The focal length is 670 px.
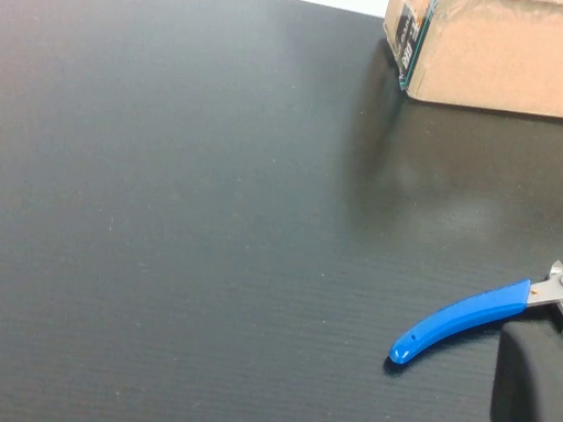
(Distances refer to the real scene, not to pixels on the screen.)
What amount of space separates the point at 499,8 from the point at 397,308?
8.20 inches

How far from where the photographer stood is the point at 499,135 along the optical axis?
1.391 feet

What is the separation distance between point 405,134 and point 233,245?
0.15 m

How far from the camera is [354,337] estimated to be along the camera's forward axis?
27.2cm

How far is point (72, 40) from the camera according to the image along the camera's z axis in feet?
1.39

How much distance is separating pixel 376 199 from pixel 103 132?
14.6cm

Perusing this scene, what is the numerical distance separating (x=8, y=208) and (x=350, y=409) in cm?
17.1

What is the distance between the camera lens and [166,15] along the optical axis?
0.47 m

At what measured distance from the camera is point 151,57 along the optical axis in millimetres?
423

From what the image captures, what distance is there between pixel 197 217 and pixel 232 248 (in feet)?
0.08

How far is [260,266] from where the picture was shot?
11.64 inches

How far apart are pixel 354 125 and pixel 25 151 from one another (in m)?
0.18

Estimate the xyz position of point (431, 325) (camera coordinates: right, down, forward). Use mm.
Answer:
(61, 46, 267)

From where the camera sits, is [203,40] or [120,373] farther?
[203,40]

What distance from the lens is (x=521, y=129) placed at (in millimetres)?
435

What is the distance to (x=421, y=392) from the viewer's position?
256 mm

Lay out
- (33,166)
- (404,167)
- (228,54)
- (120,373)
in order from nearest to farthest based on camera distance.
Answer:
(120,373) < (33,166) < (404,167) < (228,54)

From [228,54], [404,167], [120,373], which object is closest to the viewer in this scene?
[120,373]

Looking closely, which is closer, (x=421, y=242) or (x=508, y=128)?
(x=421, y=242)

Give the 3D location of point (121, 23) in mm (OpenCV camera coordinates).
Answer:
(-105, -123, 451)

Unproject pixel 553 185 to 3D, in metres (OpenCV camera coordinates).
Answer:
(0.159, -0.015, 0.389)

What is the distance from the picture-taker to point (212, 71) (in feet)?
1.39

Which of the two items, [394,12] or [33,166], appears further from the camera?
[394,12]
